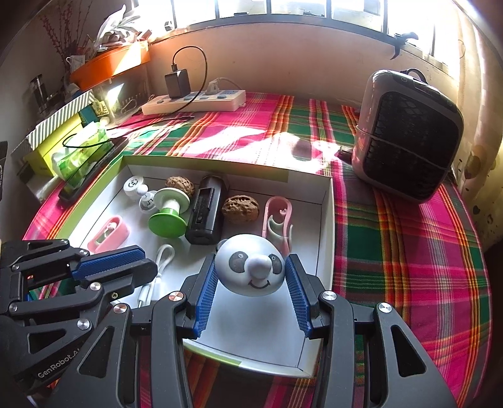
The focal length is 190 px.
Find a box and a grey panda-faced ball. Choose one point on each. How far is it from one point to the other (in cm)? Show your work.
Box: pixel (250, 333), depth ≈ 11.0 cm
Grey panda-faced ball: pixel (248, 264), depth ≈ 10.3 cm
Offset in the image plane ≈ 5.2 cm
Depth offset = 11.0 - 10.3 = 0.7 cm
Straight-line distance = √(offset in the image plane² + depth offset²) = √(5.2² + 0.7²) = 5.2 cm
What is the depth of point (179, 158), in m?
0.182
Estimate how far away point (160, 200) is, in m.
0.157
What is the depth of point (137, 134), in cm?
31.3
